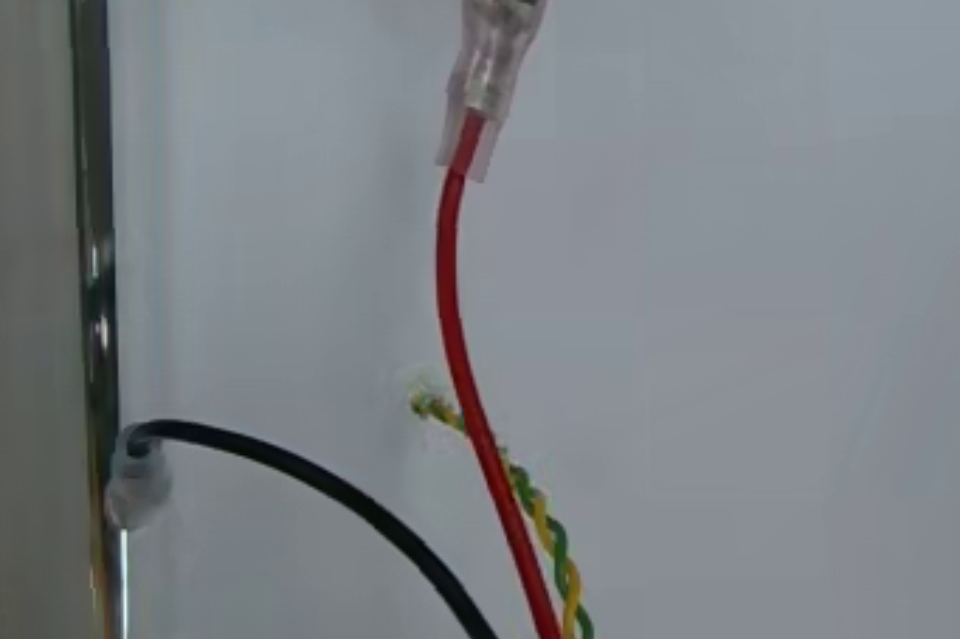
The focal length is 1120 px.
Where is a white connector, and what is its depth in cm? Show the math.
Pixel: (136, 482)
Endpoints: (111, 477), (169, 490)
Apparent span = √((169 - 111)² + (490 - 477)²) = 59 px
Real span ≈ 1.1 cm
Depth = focal length · real span / apparent span = 1120 · 1.1 / 59 = 20.9 cm
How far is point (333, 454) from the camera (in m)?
0.207
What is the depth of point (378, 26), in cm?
19.0
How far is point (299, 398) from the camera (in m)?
0.205
